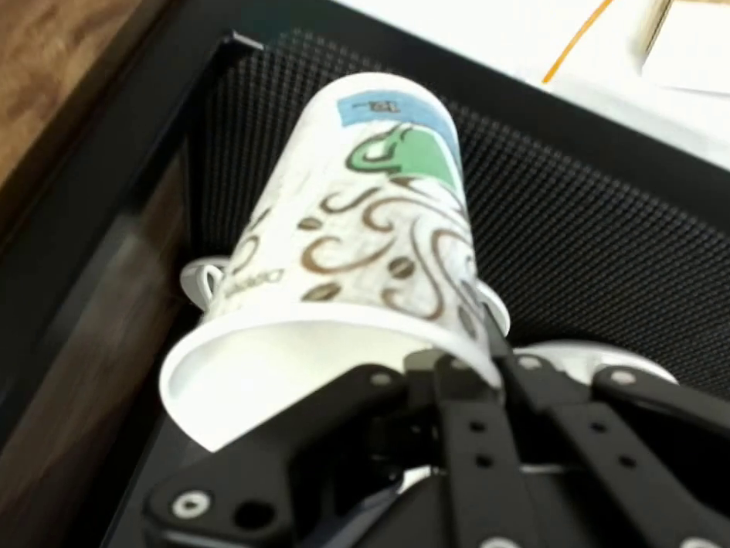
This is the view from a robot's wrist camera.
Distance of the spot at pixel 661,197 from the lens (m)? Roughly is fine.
approx. 0.27 m
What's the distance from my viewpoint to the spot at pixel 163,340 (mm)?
approx. 481 mm
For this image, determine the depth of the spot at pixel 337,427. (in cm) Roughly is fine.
approx. 10 cm
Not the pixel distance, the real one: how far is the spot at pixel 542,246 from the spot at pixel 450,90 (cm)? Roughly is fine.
approx. 11 cm
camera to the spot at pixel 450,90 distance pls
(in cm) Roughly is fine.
approx. 26 cm
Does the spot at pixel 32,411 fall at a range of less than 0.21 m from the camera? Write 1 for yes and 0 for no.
0
